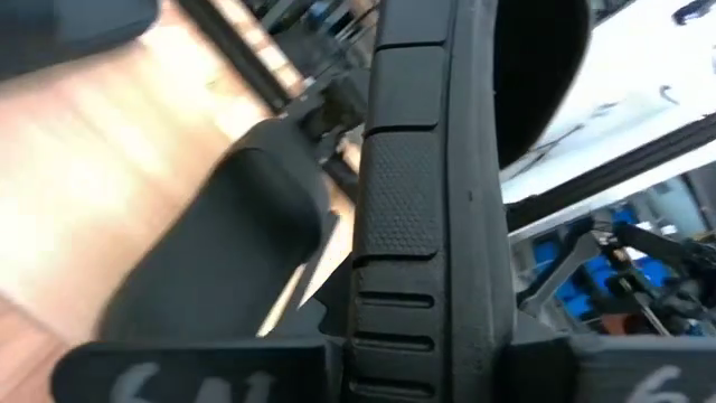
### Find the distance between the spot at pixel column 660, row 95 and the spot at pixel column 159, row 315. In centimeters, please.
520.1 centimeters

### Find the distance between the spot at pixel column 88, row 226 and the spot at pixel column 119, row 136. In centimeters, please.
7.0 centimeters

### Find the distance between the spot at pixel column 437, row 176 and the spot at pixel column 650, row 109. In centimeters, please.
521.3 centimeters

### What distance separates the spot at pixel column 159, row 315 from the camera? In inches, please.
7.4 inches

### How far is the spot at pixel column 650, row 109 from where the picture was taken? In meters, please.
4.010 meters

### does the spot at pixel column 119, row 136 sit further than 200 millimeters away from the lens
yes

